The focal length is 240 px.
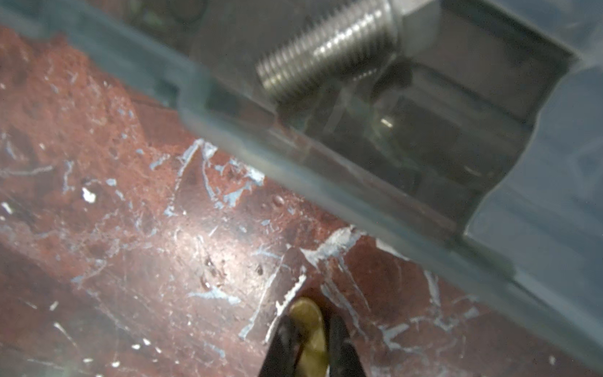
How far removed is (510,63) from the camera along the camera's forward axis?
74 mm

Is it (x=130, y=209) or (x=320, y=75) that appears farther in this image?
(x=130, y=209)

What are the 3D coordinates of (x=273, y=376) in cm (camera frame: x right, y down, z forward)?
(-0.7, 4.7, 6.6)

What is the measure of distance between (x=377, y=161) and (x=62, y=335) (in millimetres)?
160

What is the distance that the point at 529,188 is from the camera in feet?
0.252

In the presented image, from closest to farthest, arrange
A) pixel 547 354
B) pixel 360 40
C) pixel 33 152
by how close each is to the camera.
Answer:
pixel 360 40 → pixel 547 354 → pixel 33 152

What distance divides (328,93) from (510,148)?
0.061 m

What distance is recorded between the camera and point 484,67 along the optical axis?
0.248 feet

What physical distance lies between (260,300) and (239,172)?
4.9 cm

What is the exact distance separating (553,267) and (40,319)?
0.214 metres

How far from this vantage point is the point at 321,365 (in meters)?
0.091

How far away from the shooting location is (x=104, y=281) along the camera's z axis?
110 mm

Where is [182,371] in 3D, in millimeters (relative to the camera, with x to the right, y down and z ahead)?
(-52, 76, 110)

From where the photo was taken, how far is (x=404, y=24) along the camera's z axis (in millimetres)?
59

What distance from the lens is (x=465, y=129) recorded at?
0.079m

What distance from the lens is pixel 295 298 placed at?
98 mm

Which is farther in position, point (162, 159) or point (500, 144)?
point (162, 159)

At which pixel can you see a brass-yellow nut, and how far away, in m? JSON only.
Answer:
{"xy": [310, 344], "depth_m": 0.093}
